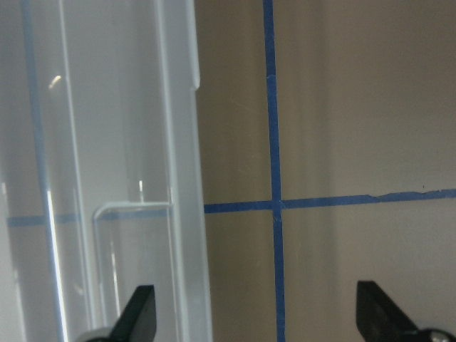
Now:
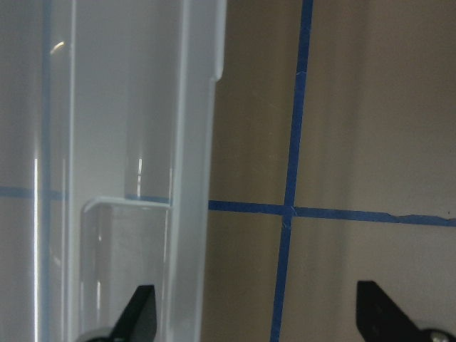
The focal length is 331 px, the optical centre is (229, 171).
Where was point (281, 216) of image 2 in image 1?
[271, 211]
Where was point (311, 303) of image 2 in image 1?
[310, 289]
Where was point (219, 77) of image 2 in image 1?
[197, 86]
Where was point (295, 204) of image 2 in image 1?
[282, 198]
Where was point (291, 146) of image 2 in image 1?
[271, 144]
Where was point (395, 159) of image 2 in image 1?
[368, 144]
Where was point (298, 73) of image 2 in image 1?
[268, 76]
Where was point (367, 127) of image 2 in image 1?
[338, 118]
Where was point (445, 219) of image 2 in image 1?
[421, 193]
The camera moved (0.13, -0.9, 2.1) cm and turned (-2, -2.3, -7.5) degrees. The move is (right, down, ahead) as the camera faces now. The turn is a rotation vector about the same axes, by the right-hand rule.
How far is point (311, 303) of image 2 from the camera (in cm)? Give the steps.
Same point in image 1: (310, 289)
Lens distortion: small
Without the rotation = (310, 289) rotated by (2, 2.3, 7.5) degrees = (308, 288)
Disparity in y = 288 − 303 = -15 px
Pixels from centre = 288 − 171 = 117 px
Depth = (focal length × move down − pixels from centre × move ahead) / disparity = (331 × (-0.9) − 117 × 2.1) / (-15) = (-297.9 − 245.7) / (-15) = -543.6 / (-15) = 36.2 cm
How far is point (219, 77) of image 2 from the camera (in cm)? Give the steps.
Same point in image 1: (197, 86)
Lens distortion: small
Without the rotation = (197, 86) rotated by (2, 2.3, 7.5) degrees = (222, 71)
Disparity in y = 71 − 77 = -6 px, too small to triangulate
Depth by eye ≈ 32.2 cm
